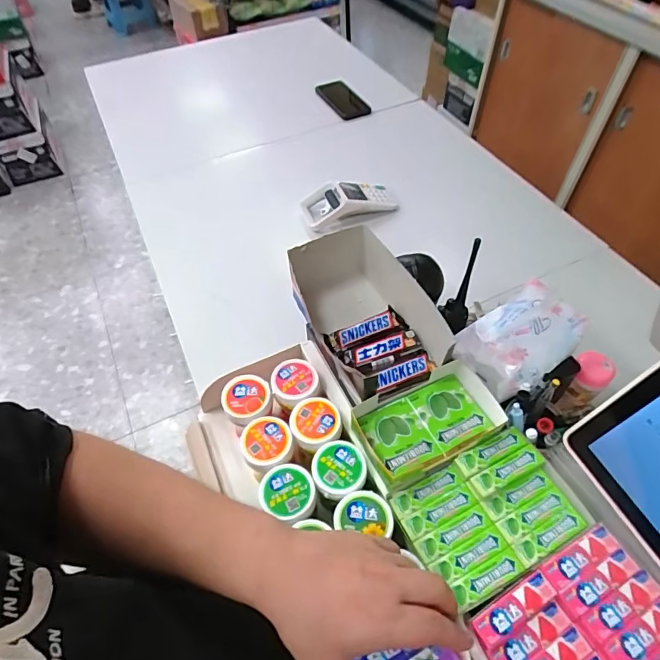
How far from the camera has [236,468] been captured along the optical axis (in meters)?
0.551

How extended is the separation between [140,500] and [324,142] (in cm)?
96.2

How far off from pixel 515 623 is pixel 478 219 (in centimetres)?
63.8

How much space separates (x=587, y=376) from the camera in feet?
1.773

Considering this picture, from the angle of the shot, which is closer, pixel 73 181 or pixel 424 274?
pixel 424 274

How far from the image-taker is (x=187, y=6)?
6.941 feet

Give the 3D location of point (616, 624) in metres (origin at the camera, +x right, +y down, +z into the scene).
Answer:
(0.226, 0.232, 0.355)

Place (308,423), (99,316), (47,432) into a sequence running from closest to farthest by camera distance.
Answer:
(47,432) → (308,423) → (99,316)

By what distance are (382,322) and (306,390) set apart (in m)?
0.131

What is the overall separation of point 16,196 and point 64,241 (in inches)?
17.72

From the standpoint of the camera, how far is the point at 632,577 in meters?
0.374

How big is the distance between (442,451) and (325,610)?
0.646ft

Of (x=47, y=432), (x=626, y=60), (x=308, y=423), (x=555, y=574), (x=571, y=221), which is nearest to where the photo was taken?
(x=47, y=432)

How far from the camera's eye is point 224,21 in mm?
2032

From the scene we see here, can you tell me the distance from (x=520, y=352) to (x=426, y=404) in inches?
4.50

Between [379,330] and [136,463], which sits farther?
[379,330]

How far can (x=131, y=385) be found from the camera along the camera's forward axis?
158.3cm

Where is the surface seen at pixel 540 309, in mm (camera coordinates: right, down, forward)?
(225, -22, 479)

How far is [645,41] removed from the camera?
1.326 metres

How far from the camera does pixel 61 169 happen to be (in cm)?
225.0

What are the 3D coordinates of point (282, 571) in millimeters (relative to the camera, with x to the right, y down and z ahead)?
(-33, 166, 307)

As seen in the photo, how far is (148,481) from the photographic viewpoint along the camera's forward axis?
332 mm

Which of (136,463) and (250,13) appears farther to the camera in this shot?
(250,13)
